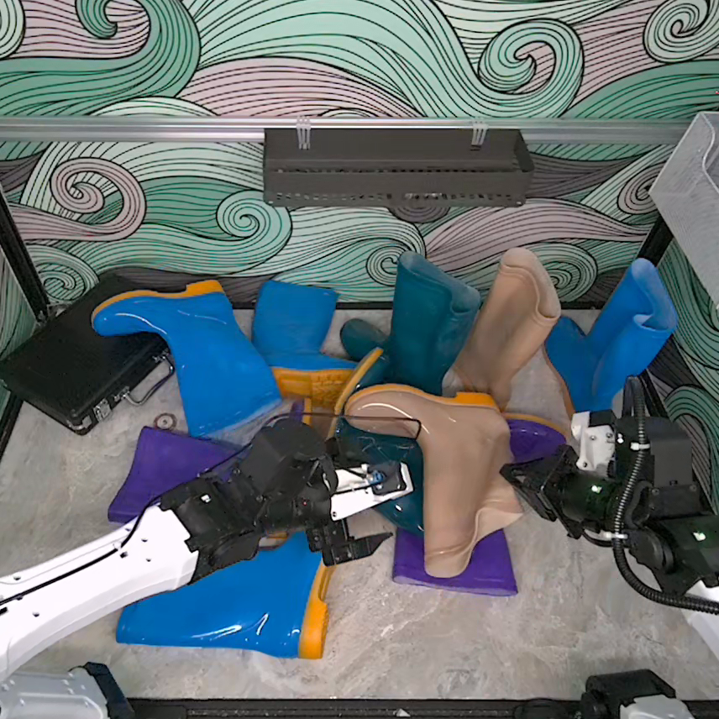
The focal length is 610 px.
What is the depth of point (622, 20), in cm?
86.7
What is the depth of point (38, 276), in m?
1.216
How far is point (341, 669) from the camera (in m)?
0.808
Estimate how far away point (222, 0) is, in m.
0.846
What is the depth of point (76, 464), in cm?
100.8
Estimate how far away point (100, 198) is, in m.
1.096
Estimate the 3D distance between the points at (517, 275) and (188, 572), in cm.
65.3
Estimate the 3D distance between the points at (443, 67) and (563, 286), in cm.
54.7
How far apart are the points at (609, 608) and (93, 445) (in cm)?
82.5
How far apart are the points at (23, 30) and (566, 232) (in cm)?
97.0
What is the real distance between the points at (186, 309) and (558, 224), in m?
0.705
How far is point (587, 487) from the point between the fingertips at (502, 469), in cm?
13.3
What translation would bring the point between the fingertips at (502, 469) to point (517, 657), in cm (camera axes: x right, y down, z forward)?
3.4, 25.9, 4.2
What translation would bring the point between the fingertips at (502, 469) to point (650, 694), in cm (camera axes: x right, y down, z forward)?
11.3, 21.3, -13.0
